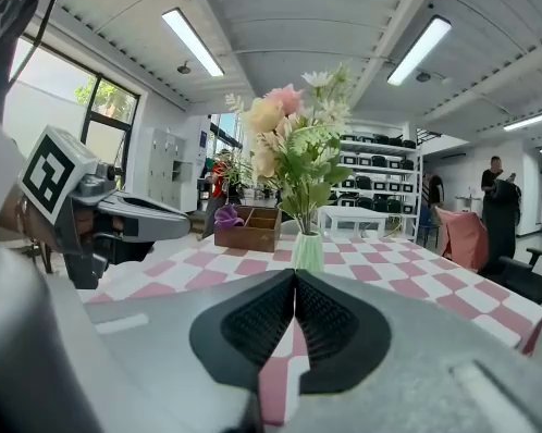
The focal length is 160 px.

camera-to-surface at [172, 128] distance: 3.2 m.
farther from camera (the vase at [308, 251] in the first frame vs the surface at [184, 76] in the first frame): The surface at [184, 76] in the first frame.
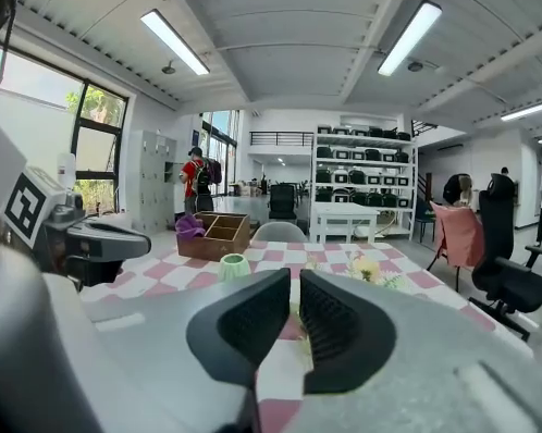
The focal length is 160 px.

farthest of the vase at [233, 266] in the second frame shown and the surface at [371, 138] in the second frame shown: The surface at [371, 138] in the second frame shown.
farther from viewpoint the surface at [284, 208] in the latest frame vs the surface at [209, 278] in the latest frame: The surface at [284, 208] in the latest frame.
